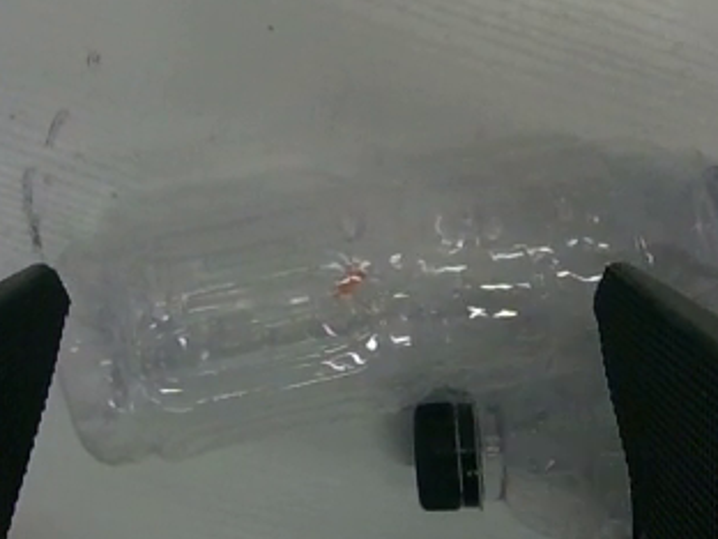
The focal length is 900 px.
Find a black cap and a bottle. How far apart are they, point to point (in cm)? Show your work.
Black cap: at (447, 434), depth ≈ 26.6 cm
Bottle: at (293, 295), depth ≈ 27.7 cm
Difference across the image ≈ 6.1 cm
Depth difference = 27.7 - 26.6 = 1.1 cm
Total distance = √(difference across the image² + depth difference²) = √(6.1² + 1.1²) = 6.2 cm
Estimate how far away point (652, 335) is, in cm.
11.4
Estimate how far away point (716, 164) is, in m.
0.290
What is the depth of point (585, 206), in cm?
28.5
